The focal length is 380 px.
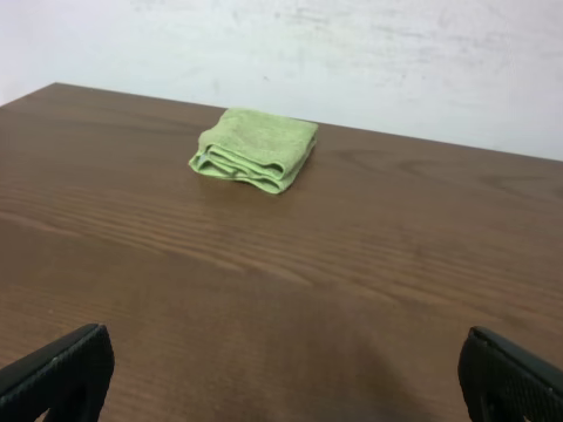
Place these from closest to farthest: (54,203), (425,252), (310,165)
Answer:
1. (425,252)
2. (54,203)
3. (310,165)

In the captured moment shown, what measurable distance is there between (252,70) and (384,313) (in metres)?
0.47

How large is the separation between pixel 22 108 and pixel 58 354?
65.4cm

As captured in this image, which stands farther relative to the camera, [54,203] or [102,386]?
[54,203]

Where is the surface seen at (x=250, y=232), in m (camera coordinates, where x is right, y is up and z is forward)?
(-0.031, -0.022, 0.380)

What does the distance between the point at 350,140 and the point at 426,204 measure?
0.17 meters

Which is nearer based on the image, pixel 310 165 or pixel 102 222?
pixel 102 222

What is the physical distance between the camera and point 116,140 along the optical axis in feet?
1.71

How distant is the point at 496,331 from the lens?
0.986 ft

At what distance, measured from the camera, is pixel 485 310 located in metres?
0.32

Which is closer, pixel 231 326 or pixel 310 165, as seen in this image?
pixel 231 326

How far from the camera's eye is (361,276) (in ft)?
1.12

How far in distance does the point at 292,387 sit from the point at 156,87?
59.1cm

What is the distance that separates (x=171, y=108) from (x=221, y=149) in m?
0.23

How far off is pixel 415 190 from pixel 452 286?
159 millimetres

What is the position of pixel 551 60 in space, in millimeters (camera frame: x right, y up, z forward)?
(378, 211, 525)

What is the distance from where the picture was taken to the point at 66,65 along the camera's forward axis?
696 mm

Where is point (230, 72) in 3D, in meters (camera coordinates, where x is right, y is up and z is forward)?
(-0.086, 0.233, 0.639)

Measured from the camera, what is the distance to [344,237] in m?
0.38

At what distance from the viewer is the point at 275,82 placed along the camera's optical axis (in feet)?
2.08

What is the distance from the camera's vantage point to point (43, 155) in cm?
47.7

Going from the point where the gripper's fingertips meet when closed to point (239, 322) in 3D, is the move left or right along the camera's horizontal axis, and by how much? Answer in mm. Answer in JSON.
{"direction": "left", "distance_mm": 32}

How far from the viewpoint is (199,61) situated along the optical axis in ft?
2.10

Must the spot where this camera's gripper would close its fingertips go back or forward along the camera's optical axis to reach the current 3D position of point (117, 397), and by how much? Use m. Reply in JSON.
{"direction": "forward", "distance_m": 0.144}

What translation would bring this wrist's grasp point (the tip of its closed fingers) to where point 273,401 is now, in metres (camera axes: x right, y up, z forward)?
(-0.005, -0.089, 0.149)

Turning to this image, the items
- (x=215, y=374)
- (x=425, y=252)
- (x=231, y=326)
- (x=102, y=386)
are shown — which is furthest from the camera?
(x=425, y=252)

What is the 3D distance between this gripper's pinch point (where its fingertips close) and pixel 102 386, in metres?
0.04
